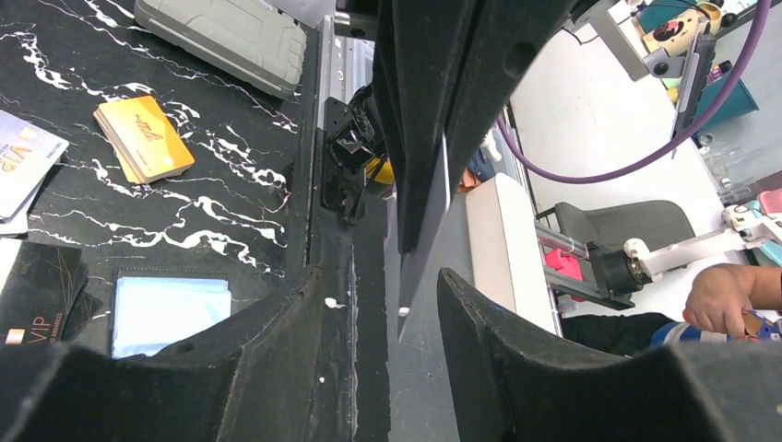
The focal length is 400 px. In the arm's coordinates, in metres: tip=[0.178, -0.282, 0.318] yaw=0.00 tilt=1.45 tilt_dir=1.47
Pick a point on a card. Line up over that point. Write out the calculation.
Card: at (33, 147)
Where the gripper would land: (163, 379)
Offset right in the image ≈ -0.154 m
Offset up in the image ≈ 0.168 m
Image right, in the arm's axes = (cos(yaw), sin(yaw)) = (cos(0.00), sin(0.00)) = (1.000, 0.000)
Image up, in the arm's axes = (-sin(yaw), cos(yaw)) = (0.000, 1.000)
Move = offset right × image right + offset up × image up = -0.154 × (1.000, 0.000) + 0.168 × (0.000, 1.000) = (-0.154, 0.168) m
New position = tip + move = (0.178, -0.282) + (-0.154, 0.168) = (0.024, -0.114) m
Length of the move = √((-0.154)² + 0.168²) = 0.228 m
Lined up before the move (within 0.02 m)? 0.228 ≥ 0.02, so no
